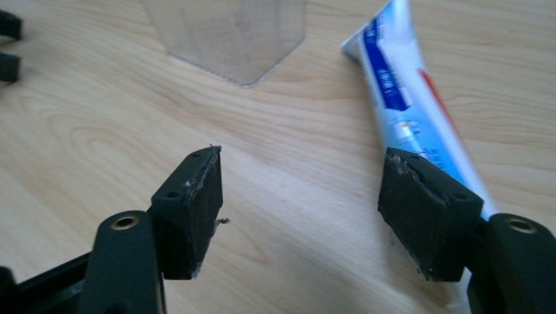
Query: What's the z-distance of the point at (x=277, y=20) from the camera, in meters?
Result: ~0.20 m
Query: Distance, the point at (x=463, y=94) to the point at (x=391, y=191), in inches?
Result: ~6 in
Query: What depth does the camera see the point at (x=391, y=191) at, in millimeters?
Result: ~92 mm
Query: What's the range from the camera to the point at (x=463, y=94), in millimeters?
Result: ~192 mm
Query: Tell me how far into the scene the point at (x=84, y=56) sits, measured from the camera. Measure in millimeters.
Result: ~263 mm
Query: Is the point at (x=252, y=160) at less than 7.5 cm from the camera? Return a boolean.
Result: False
